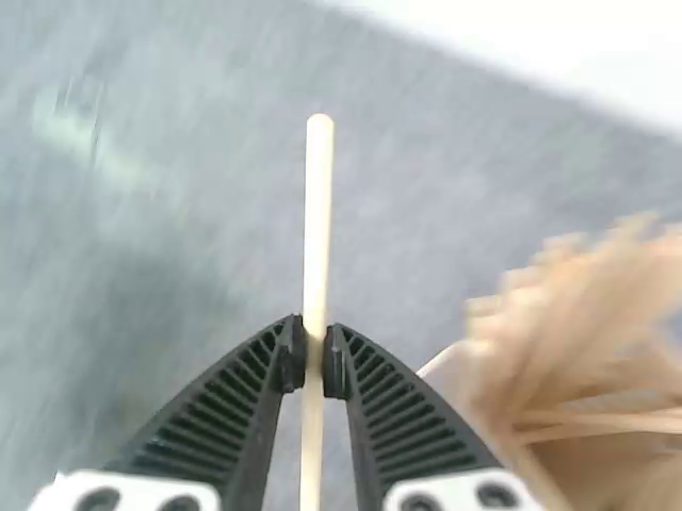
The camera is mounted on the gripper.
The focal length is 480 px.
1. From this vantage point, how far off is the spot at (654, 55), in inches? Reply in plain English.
The distance from the camera to the spot at (654, 55) is 13 in.
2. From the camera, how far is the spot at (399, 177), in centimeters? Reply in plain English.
The z-distance from the camera to the spot at (399, 177) is 37 cm.
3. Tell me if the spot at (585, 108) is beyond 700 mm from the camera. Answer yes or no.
No
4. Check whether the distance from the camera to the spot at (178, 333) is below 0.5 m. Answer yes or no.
Yes
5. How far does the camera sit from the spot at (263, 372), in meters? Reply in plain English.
Measured from the camera, the spot at (263, 372) is 0.11 m away.
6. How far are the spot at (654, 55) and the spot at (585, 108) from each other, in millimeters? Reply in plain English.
Between the spot at (654, 55) and the spot at (585, 108), the distance is 62 mm.
